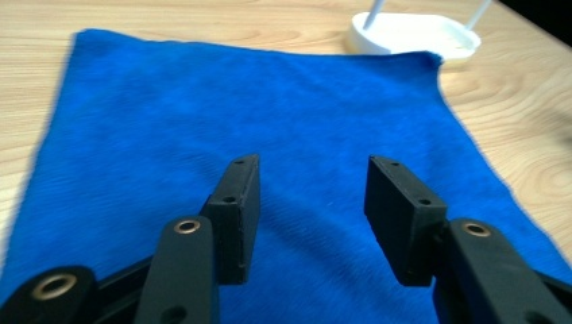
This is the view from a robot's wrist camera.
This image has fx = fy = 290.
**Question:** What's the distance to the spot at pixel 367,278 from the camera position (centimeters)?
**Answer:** 15.3 centimetres.

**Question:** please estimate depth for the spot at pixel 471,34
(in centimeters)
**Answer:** 34.2 centimetres.

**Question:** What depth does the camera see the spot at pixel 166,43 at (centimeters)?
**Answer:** 22.0 centimetres.

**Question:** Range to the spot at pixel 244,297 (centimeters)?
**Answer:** 13.1 centimetres.

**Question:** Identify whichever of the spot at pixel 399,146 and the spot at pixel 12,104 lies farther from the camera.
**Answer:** The spot at pixel 399,146.

